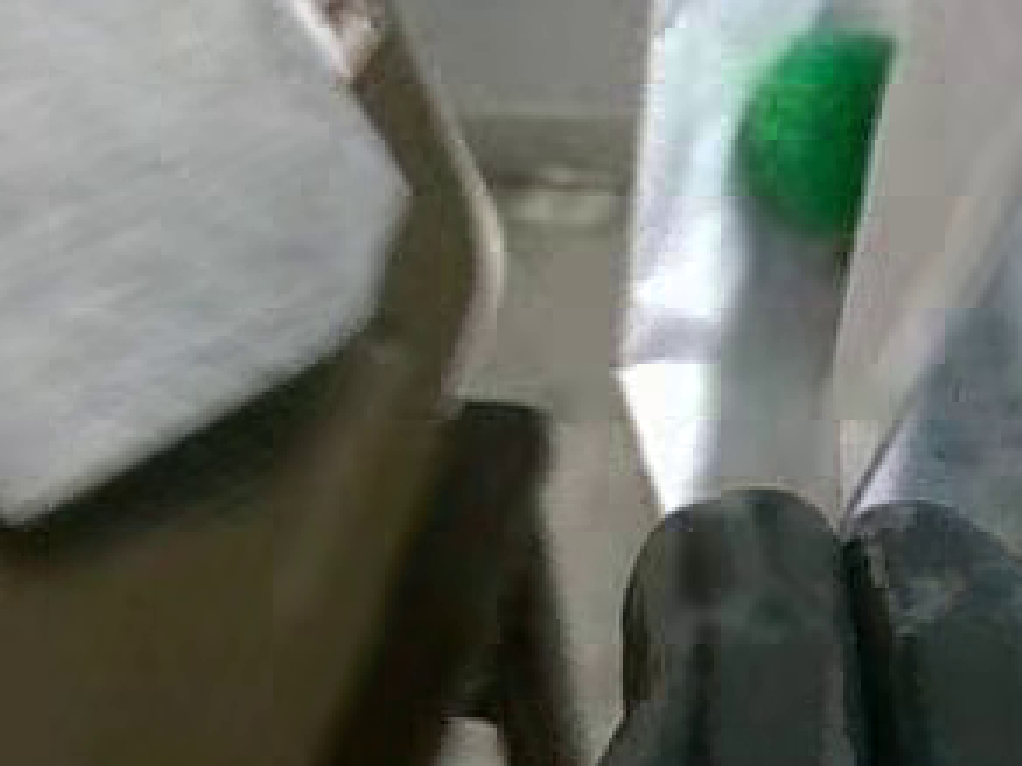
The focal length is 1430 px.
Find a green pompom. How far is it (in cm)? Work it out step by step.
Location: (810, 124)
Opposite edges: (790, 221), (829, 33)
Size in pixels = sqrt((829 - 790)^2 + (221 - 33)^2) = 192 px
Actual size: about 1.8 cm
Distance from the camera = focal length * actual size / size in pixels = 1430 * 1.8 / 192 = 13.4 cm
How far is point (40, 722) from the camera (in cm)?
29.2
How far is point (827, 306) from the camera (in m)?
0.139
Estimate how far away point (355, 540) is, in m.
0.426
